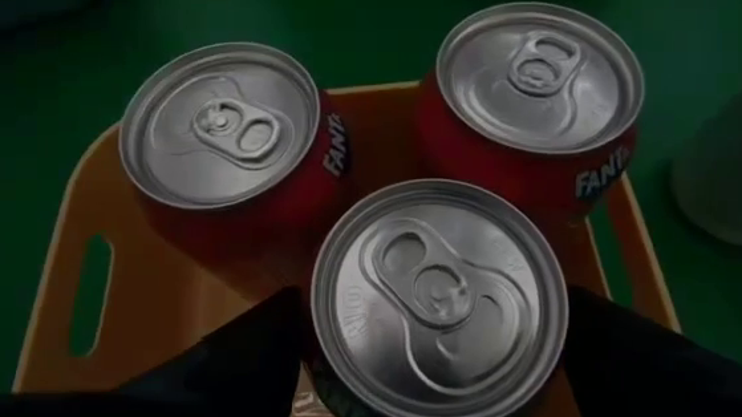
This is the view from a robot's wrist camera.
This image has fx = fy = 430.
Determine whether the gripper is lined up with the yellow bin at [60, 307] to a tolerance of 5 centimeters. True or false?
False.
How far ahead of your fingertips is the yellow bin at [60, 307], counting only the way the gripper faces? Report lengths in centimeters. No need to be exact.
About 4 centimeters.
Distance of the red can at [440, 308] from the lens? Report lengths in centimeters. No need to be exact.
About 8 centimeters.
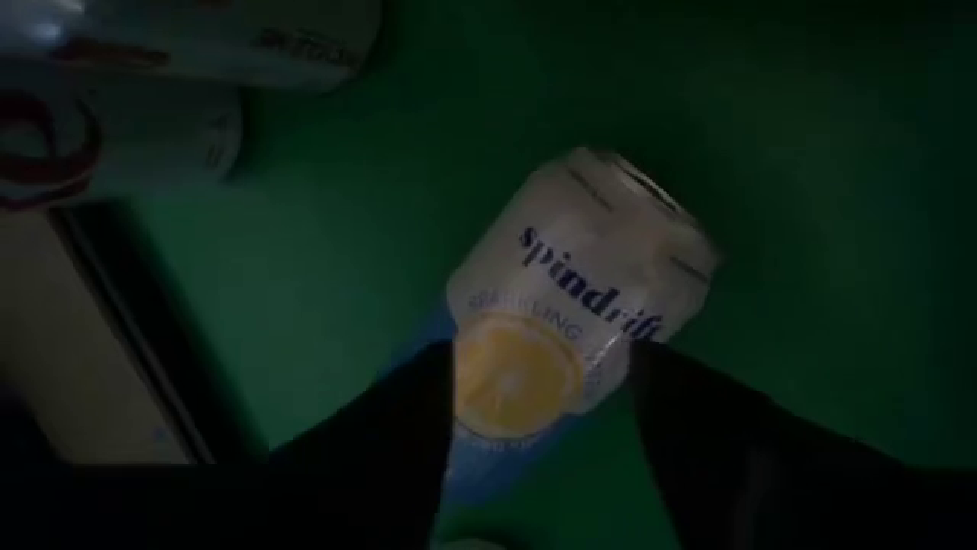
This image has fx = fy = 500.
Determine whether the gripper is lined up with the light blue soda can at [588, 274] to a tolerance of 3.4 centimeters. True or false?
True.
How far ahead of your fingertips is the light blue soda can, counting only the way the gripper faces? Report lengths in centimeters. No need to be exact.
About 3 centimeters.
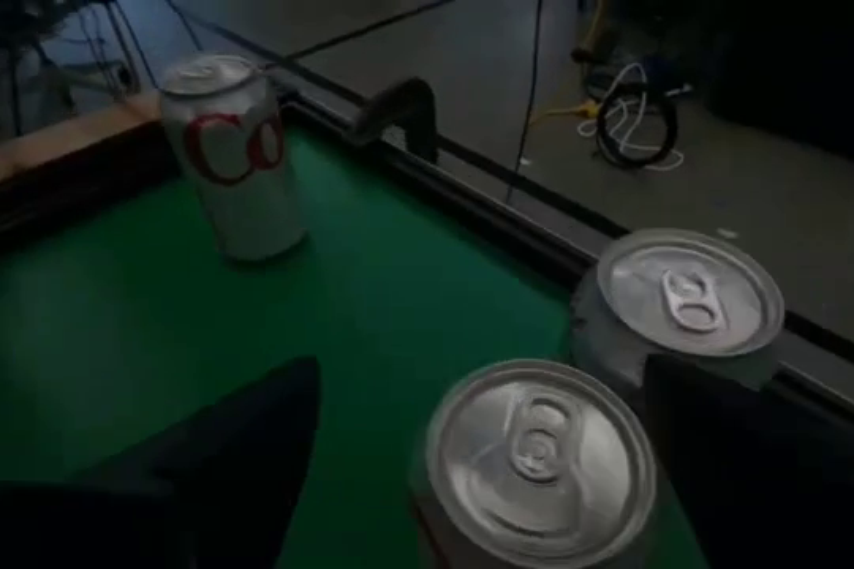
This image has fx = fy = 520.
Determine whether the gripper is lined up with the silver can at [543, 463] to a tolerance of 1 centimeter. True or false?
False.
